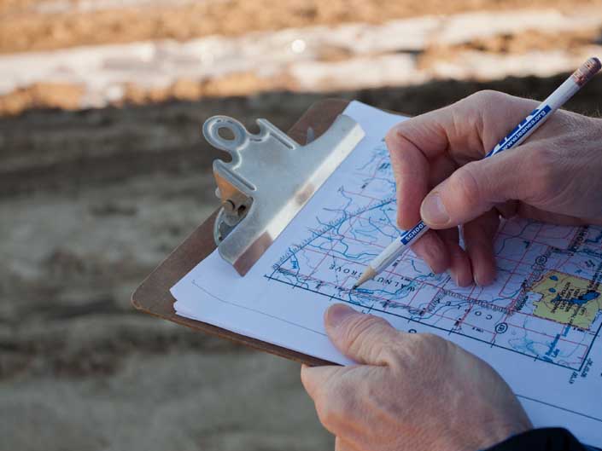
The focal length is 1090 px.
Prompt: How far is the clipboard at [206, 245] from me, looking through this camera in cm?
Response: 57.7 centimetres

